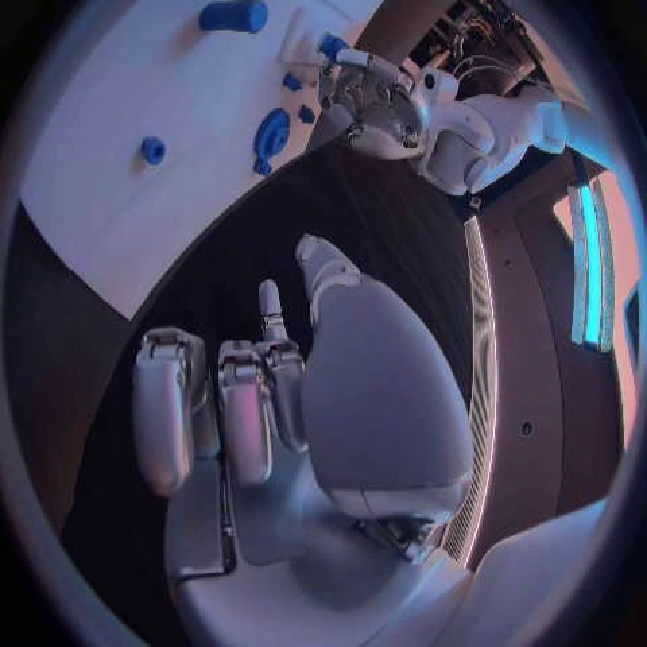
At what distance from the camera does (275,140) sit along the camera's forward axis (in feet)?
0.62

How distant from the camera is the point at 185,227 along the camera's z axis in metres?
0.17

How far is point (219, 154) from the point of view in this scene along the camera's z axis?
5.73 inches

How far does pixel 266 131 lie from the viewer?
16.9 centimetres

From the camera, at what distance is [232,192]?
0.22 meters

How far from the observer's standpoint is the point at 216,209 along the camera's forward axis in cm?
21.1

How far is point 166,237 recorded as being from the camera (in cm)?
15.1

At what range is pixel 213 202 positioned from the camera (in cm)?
19.6

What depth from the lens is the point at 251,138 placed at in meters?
0.17
